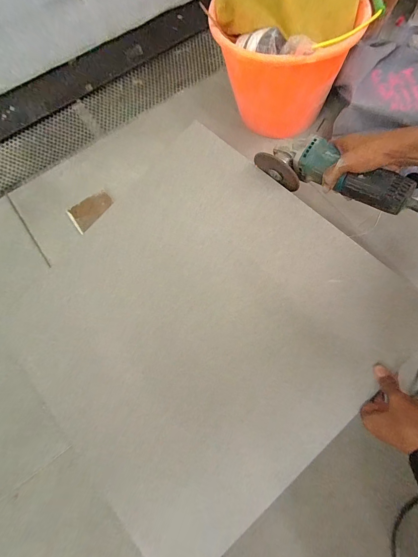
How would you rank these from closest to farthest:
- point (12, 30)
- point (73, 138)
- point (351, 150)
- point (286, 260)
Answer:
1. point (351, 150)
2. point (286, 260)
3. point (12, 30)
4. point (73, 138)

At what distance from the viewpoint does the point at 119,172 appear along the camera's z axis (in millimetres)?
747

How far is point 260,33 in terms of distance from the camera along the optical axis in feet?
1.666

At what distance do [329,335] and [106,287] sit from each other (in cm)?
43.3

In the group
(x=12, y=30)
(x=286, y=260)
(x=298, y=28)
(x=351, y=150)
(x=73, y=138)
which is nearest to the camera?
(x=351, y=150)

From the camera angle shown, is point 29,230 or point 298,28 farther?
point 29,230

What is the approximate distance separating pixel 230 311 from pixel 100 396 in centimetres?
28.3

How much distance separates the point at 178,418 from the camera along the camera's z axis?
1.512ft

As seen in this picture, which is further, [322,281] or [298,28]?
[298,28]

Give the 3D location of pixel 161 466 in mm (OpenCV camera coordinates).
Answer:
(-74, 319, 452)

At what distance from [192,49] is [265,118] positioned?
0.393 m

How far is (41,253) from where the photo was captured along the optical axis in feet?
2.188

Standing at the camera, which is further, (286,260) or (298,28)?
(298,28)

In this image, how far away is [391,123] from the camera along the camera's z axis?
0.551 m

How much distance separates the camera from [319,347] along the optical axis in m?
0.410

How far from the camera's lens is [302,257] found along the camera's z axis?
0.450 meters

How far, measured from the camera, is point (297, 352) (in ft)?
1.379

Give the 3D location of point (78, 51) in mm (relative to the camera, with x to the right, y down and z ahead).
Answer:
(-307, -556, 750)

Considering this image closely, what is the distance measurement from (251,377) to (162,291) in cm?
22.5

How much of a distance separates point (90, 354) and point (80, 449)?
0.541 ft

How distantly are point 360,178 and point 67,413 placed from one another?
659mm

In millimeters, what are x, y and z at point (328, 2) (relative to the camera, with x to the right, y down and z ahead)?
(226, -506, 491)

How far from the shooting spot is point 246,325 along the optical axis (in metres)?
0.454
